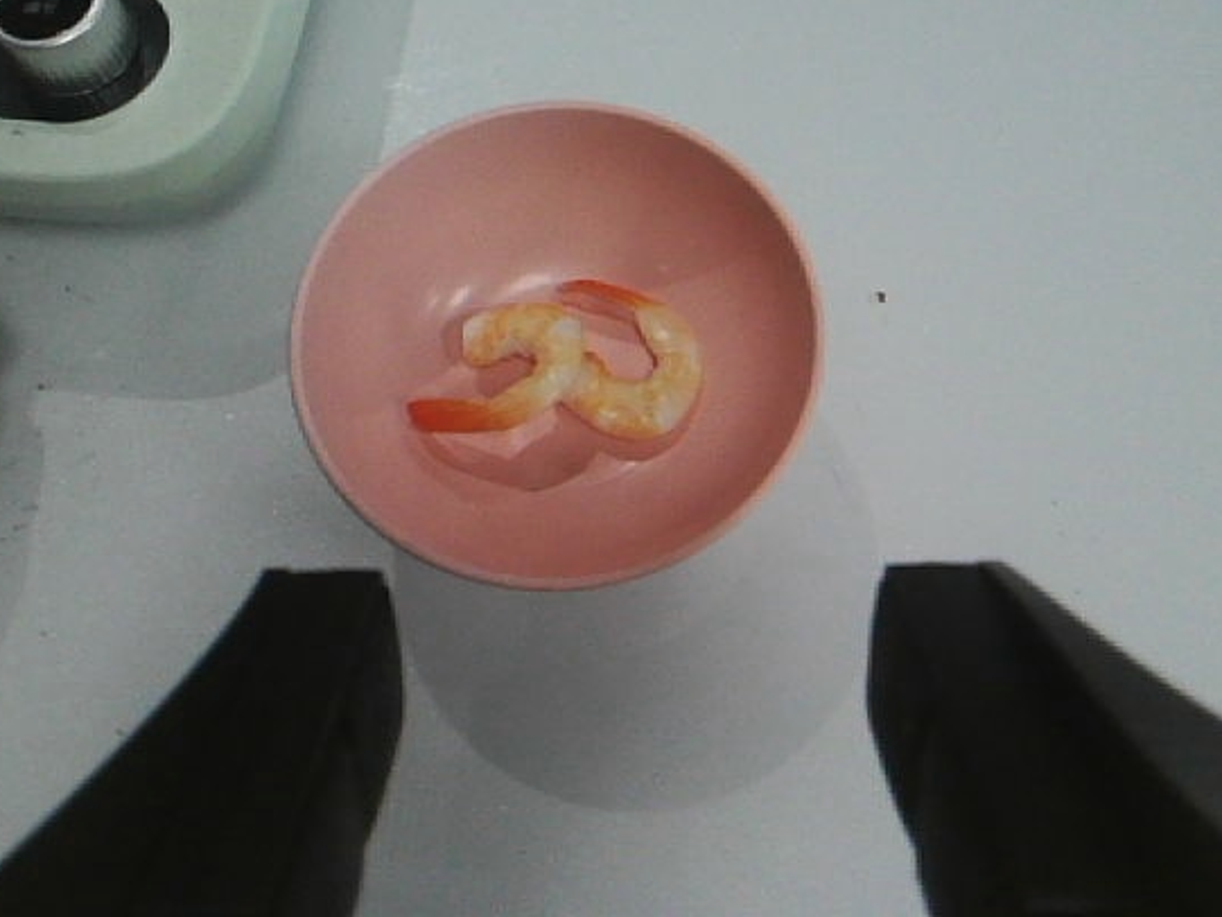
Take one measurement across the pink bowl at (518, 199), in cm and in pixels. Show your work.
Real size ≈ 13.2 cm
Edges: (292, 346), (821, 346)
Size in pixels = 821 - 292 = 529 px
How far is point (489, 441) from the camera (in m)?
0.320
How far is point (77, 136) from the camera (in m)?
0.305
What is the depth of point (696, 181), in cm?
30.8
